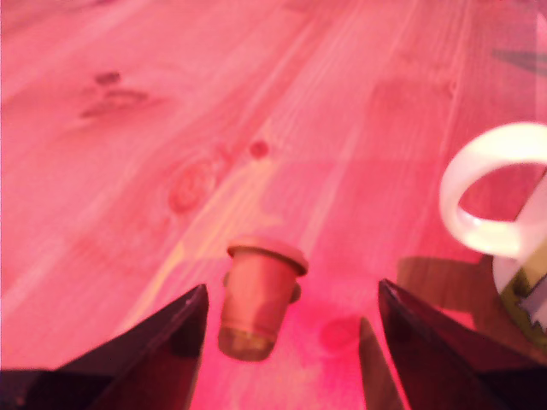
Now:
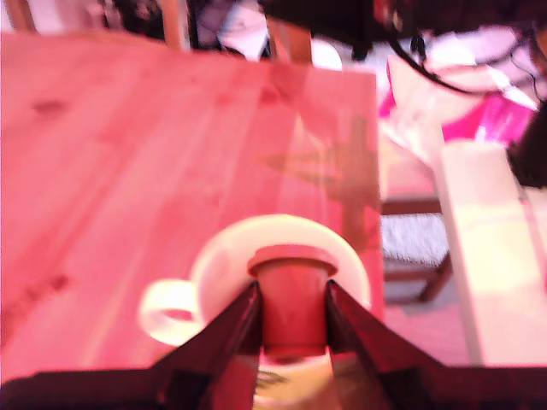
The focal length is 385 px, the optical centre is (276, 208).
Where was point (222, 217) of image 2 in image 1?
[459, 110]
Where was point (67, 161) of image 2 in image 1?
[253, 25]
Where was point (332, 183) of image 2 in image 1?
out of view
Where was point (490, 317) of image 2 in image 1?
out of view
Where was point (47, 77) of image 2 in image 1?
out of view
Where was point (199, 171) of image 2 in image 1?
[417, 55]
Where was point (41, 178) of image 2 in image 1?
[225, 38]
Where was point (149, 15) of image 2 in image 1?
out of view
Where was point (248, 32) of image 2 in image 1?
out of view
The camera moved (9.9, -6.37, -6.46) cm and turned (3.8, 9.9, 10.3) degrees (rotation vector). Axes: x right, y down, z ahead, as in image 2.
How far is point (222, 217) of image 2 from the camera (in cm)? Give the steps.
In image 1: (459, 110)
Lens distortion: small
Corrected for the turn = (459, 110) rotated by (-3.8, -9.9, -10.3) degrees = (365, 119)
Disparity in x = 365 - 222 = 143 px
Pixels from centre = 365 - 276 = 89 px
Depth = (focal length * move right - pixels from centre * move ahead) / disparity = (385 * 9.9 - 89 * (-6.46)) / 143 = (3811.5 - (-574.94)) / 143 = 4386.44 / 143 = 30.7 cm
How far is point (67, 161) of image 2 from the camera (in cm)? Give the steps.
In image 1: (253, 25)
Lens distortion: small
Corrected for the turn = (253, 25) rotated by (-3.8, -9.9, -10.3) degrees = (156, 63)
Disparity in y = 63 - 161 = -98 px
Pixels from centre = 63 - 208 = -145 px
Depth = (focal length * move down - pixels from centre * move ahead) / disparity = (385 * (-6.37) - (-145) * (-6.46)) / (-98) = (-2452.45 - 936.7) / (-98) = -3389.15 / (-98) = 34.6 cm
